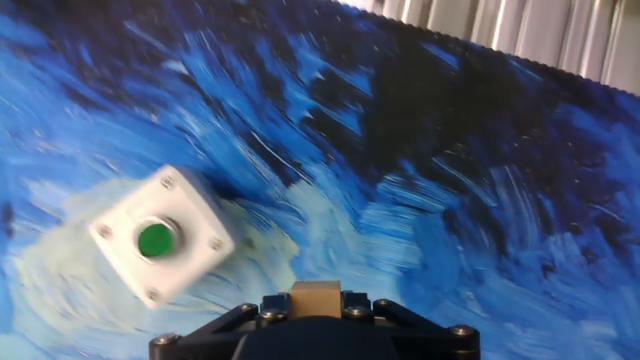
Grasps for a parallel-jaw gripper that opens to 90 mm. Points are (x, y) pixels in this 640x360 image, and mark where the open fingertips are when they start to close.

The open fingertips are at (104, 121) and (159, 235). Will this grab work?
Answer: No

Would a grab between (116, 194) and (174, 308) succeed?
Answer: Yes

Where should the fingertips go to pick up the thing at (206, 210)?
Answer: [[133, 185], [202, 287]]

